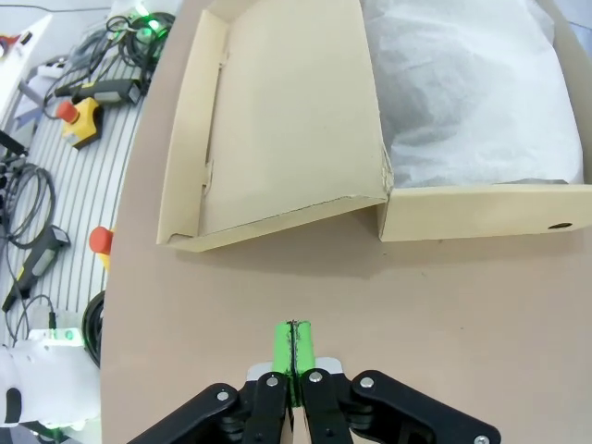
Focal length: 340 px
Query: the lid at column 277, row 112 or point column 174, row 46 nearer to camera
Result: lid at column 277, row 112
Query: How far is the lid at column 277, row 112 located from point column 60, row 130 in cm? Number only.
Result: 67.8
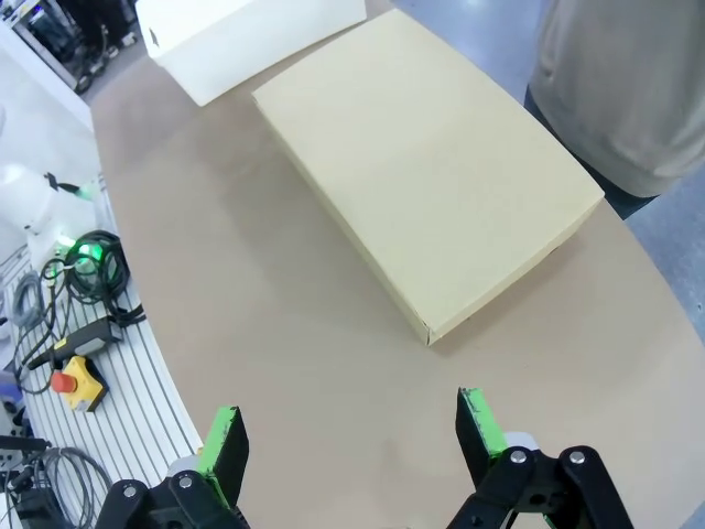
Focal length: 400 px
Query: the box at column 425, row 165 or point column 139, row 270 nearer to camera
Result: box at column 425, row 165
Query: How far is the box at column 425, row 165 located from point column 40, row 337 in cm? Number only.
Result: 87.1
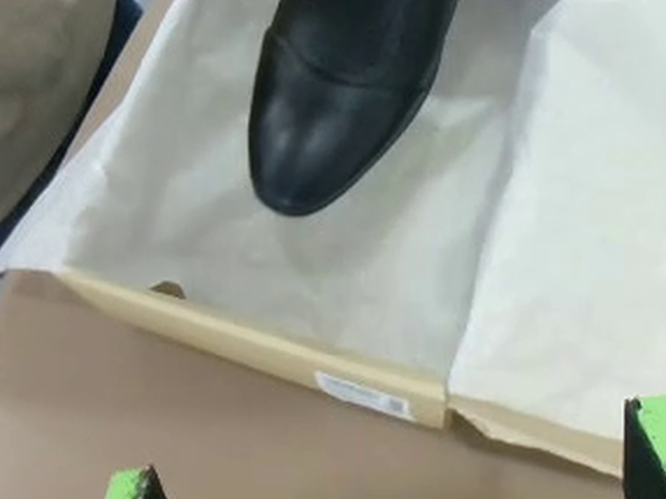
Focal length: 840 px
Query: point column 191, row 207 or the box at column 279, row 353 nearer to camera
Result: box at column 279, row 353
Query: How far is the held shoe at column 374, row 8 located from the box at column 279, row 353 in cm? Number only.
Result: 16.7
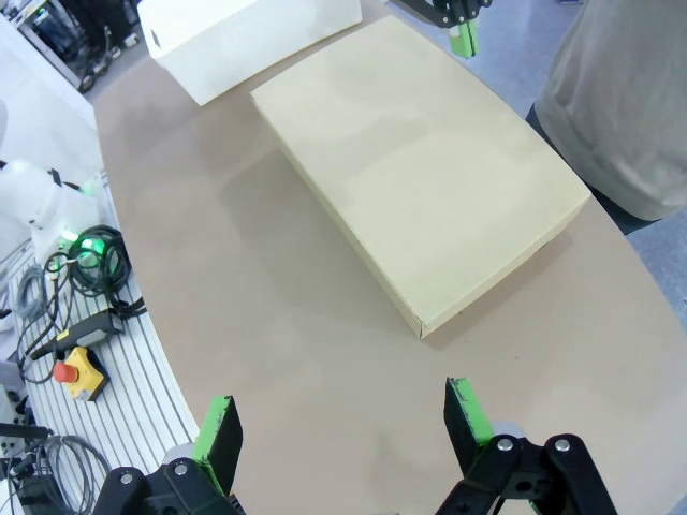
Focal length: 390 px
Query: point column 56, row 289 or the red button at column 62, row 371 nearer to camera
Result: red button at column 62, row 371
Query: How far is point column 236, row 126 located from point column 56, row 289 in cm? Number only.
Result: 52.0
